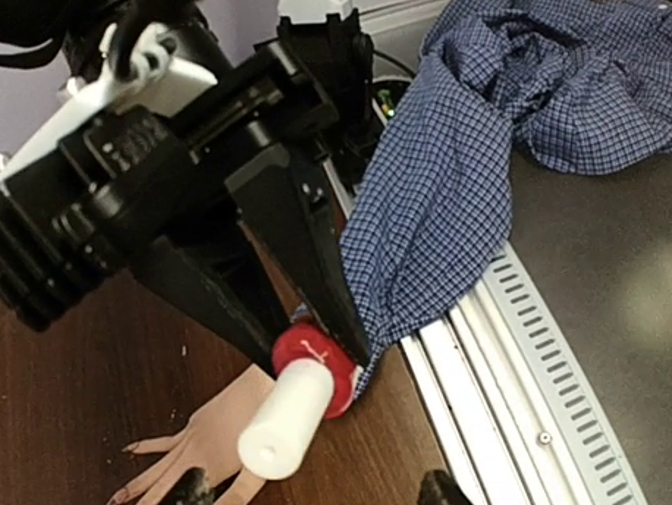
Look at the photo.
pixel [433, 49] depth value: 0.532 m
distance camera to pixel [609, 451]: 0.320 m
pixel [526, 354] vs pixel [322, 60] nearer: pixel [526, 354]
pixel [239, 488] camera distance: 0.324 m
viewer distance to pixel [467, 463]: 0.344 m
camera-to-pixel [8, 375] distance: 0.447 m
